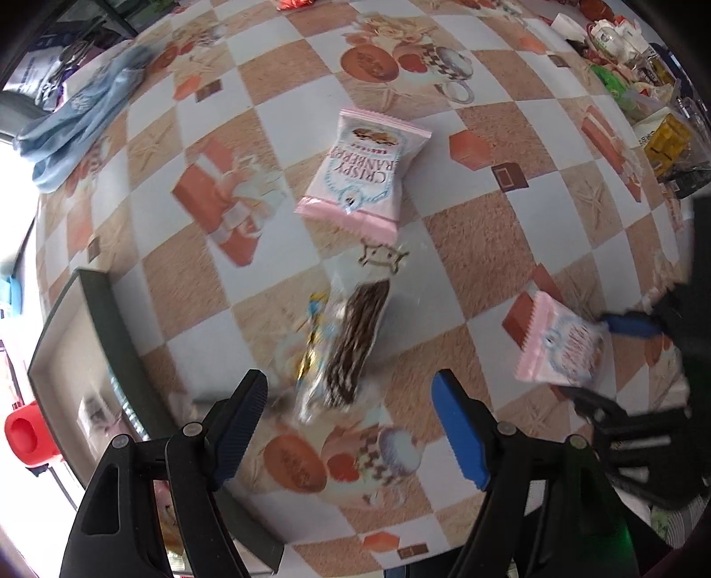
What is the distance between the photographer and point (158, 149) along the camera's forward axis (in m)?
0.14

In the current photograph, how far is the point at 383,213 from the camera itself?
0.419ft

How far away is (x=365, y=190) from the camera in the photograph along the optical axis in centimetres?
12.6

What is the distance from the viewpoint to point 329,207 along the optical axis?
0.422 feet

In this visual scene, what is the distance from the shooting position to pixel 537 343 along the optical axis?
5.12 inches

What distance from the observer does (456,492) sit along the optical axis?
0.14m

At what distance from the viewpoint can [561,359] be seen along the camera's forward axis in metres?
0.12

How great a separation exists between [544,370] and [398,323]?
0.303 feet

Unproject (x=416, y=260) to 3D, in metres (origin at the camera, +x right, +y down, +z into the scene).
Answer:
(0.033, -0.024, 0.138)

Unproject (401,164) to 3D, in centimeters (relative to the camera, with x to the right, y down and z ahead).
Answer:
(2.6, -7.5, 12.9)

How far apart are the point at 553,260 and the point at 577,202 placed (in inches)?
2.03

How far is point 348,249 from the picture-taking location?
0.14m

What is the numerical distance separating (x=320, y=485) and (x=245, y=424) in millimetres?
100

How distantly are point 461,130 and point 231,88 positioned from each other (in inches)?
6.25
